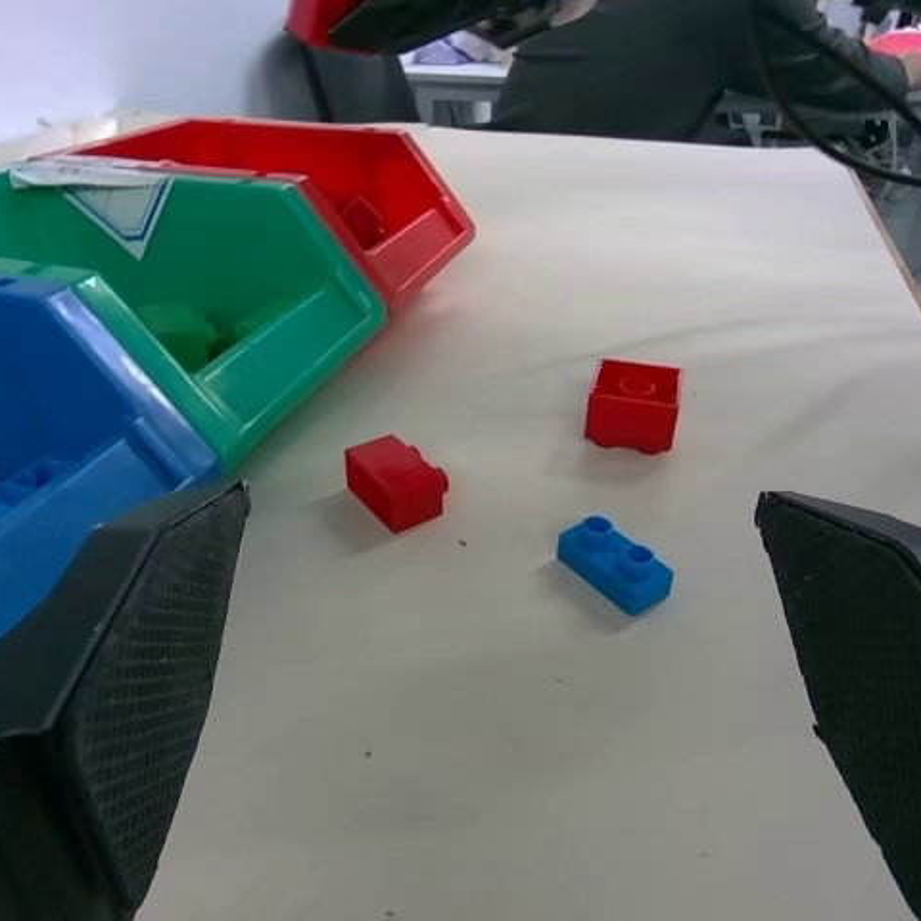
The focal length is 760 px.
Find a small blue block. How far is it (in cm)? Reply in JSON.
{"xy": [624, 570], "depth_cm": 20.1}
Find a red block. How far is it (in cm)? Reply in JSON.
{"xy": [394, 480], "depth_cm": 23.1}
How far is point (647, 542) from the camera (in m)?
0.227
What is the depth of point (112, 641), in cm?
6.3
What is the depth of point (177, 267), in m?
0.309
